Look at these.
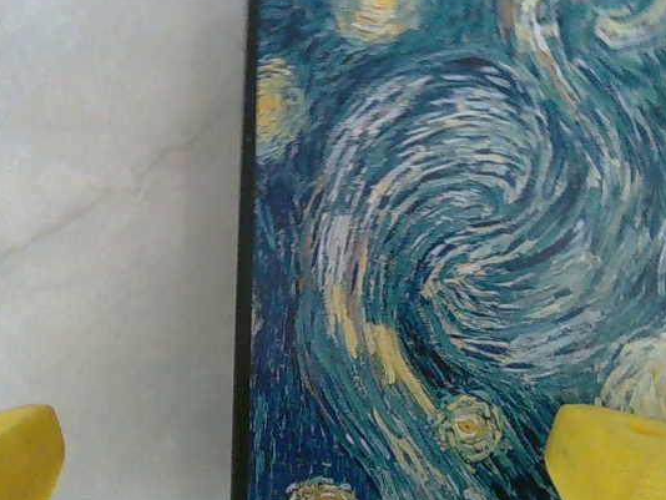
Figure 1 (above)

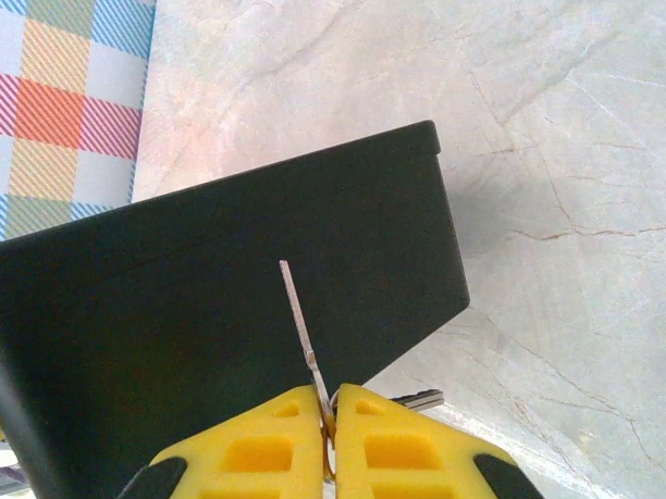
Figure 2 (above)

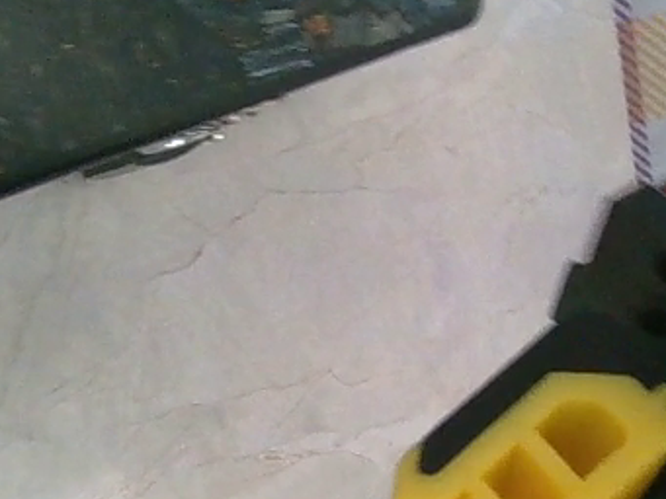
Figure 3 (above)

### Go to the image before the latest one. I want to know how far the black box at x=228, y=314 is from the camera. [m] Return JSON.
{"value_m": 0.12}

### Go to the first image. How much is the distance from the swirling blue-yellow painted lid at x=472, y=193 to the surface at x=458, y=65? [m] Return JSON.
{"value_m": 0.03}

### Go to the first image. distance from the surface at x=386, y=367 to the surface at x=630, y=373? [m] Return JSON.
{"value_m": 0.05}

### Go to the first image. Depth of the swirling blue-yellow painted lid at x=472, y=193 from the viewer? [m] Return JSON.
{"value_m": 0.10}

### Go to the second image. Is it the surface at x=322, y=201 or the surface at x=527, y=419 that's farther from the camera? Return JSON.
{"value": "surface at x=527, y=419"}

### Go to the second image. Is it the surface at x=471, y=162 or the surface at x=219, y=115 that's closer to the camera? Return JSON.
{"value": "surface at x=471, y=162"}

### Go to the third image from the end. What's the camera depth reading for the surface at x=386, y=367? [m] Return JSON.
{"value_m": 0.10}

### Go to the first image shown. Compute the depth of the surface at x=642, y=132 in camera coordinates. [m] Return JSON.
{"value_m": 0.10}

